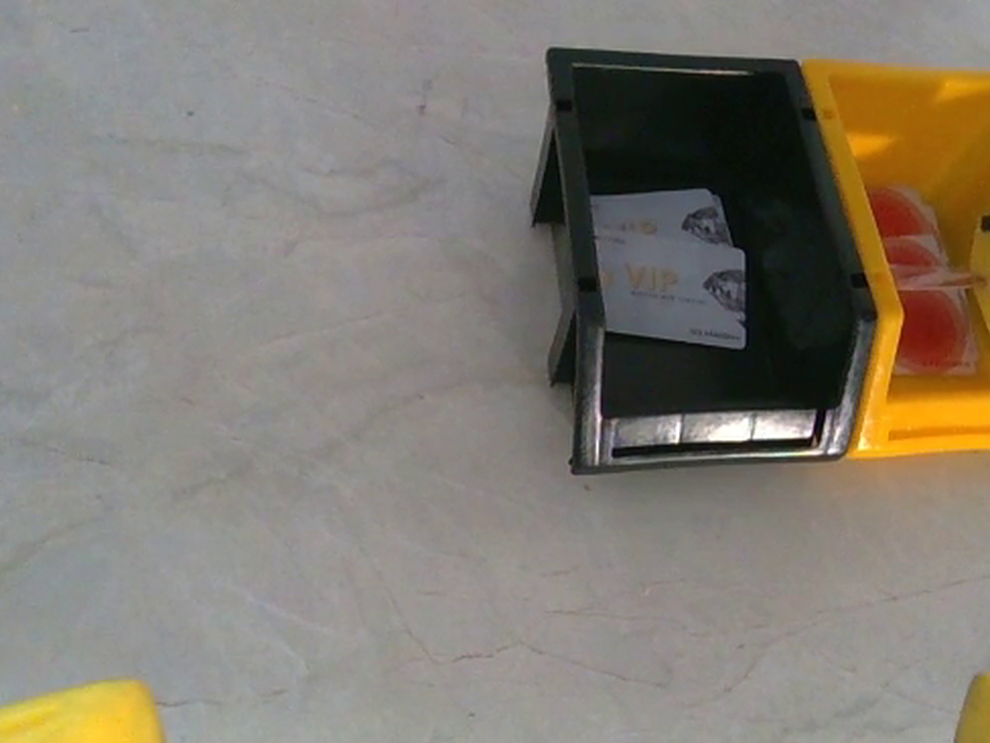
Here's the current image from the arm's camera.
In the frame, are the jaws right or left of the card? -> left
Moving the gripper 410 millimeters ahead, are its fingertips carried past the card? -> yes
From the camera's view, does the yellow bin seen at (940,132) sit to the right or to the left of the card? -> right
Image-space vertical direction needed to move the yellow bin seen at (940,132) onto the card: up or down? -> down
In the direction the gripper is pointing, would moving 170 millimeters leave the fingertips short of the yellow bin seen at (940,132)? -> yes
